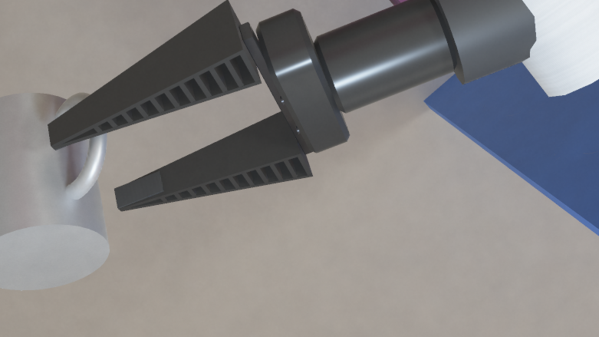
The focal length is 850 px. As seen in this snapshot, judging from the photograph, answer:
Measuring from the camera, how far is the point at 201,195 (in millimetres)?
548

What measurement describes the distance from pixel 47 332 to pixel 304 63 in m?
1.36

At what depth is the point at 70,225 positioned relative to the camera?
470 millimetres

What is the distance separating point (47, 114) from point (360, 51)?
190 millimetres

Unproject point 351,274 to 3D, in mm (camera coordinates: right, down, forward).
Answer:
(100, 203, 1638)

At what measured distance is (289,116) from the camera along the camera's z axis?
512 mm

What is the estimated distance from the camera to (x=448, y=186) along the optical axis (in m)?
1.61

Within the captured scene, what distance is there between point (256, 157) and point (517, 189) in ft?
3.80

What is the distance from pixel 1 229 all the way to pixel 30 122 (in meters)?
0.07

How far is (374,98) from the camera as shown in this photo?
0.49 metres

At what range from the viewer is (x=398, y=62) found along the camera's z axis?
47.2 centimetres

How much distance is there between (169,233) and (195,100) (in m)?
1.19

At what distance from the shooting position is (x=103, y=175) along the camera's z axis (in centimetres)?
160.6

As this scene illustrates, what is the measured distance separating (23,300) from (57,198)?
1.27 metres

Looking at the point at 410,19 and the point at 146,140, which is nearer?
the point at 410,19

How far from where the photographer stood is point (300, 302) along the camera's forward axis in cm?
164.9

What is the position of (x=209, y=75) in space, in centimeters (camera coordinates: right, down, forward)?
(-4.9, -5.1, 46.5)

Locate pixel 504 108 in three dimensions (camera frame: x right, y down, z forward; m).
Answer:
(0.267, -0.078, 1.118)

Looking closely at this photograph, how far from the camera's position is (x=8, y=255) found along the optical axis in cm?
47.9
